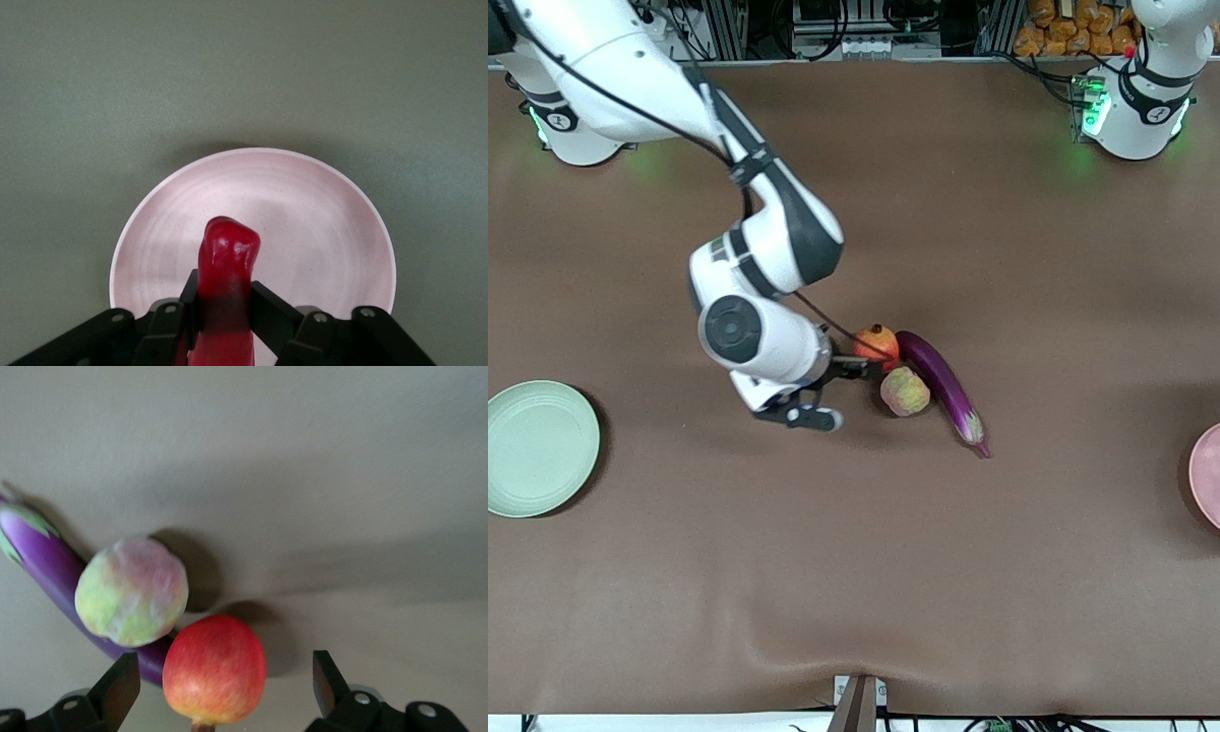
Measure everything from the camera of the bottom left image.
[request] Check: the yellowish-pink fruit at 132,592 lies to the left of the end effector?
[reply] yes
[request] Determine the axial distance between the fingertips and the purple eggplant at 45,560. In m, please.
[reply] 0.074m
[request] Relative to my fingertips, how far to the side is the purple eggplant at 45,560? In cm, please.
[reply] left: 14.6cm
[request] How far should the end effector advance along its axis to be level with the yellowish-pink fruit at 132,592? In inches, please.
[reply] 0.9in
